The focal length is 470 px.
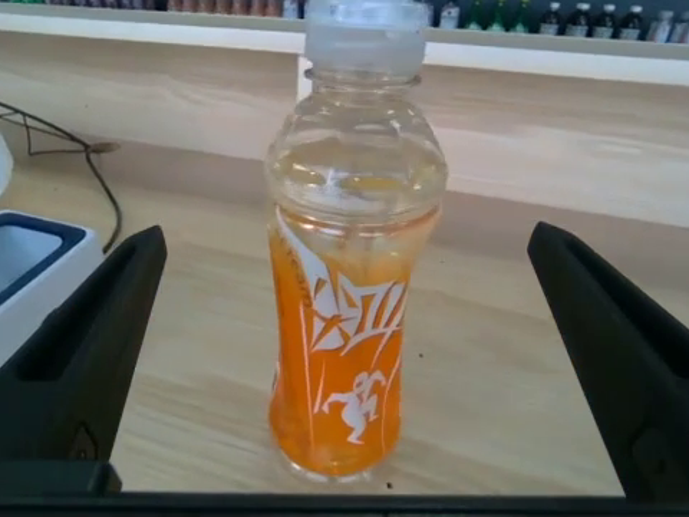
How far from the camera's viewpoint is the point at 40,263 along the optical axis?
28.8cm

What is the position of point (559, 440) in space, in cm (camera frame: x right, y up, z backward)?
(12.3, -10.5, -27.9)

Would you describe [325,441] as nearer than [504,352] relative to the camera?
Yes

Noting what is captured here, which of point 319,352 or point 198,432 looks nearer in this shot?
point 319,352

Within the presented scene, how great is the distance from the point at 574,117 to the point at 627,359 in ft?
1.467

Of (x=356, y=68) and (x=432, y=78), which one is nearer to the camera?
(x=356, y=68)

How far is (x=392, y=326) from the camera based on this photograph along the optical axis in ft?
0.642

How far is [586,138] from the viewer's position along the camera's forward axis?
1.565ft

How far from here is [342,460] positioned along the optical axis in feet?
0.745

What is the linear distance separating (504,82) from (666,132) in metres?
0.154

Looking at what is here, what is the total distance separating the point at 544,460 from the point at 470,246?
0.221 metres

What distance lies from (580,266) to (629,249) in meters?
0.412

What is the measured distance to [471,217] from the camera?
0.494 metres

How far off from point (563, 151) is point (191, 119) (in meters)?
0.456

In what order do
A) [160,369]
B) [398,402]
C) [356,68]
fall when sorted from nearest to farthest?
[356,68] → [398,402] → [160,369]

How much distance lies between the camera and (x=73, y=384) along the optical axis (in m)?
0.073

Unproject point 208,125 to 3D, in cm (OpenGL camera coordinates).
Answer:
(-18.3, 17.8, -62.1)

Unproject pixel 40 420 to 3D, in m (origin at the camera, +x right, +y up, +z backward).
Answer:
(-0.045, -0.024, -0.066)

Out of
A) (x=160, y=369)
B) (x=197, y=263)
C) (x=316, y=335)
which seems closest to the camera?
(x=316, y=335)

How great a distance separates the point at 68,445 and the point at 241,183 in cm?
51.1

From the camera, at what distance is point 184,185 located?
1.801 feet

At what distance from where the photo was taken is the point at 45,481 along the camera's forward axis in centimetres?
5.8

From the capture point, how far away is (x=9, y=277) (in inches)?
11.62
